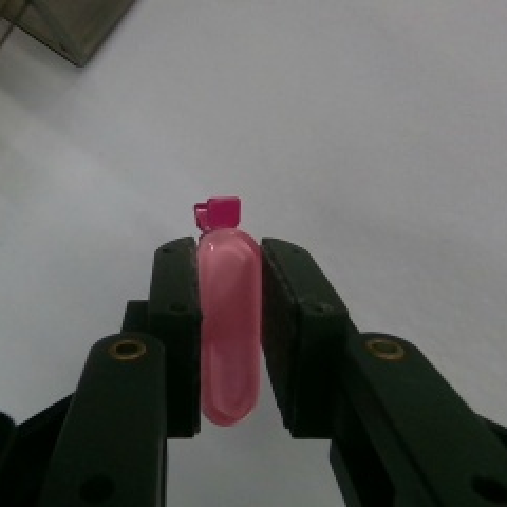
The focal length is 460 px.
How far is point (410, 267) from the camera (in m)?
0.15
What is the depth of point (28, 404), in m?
0.16
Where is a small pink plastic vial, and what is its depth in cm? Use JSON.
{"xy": [229, 322], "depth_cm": 9.5}
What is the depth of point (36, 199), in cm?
16.7
